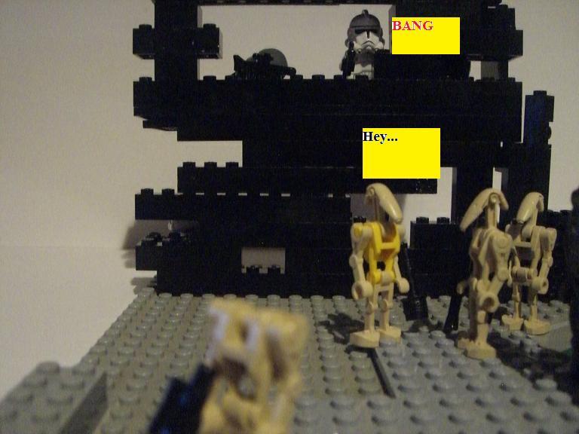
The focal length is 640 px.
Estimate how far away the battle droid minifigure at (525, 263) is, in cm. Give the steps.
Opposite edges: (535, 192), (528, 334)
Physical span ≈ 4.3 cm
Span in pixels = √((535 - 528)² + (334 - 192)²) = 142 px
Depth = focal length × physical span / span in pixels = 640 × 4.3 / 142 = 19.4 cm
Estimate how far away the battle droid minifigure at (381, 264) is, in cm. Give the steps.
Opposite edges: (375, 182), (377, 347)
Physical span ≈ 4.7 cm
Span in pixels = √((377 - 375)² + (347 - 182)²) = 165 px
Depth = focal length × physical span / span in pixels = 640 × 4.7 / 165 = 18.2 cm
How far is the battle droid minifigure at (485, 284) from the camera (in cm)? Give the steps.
Opposite edges: (487, 188), (482, 360)
Physical span ≈ 4.7 cm
Span in pixels = √((487 - 482)² + (360 - 188)²) = 172 px
Depth = focal length × physical span / span in pixels = 640 × 4.7 / 172 = 17.5 cm
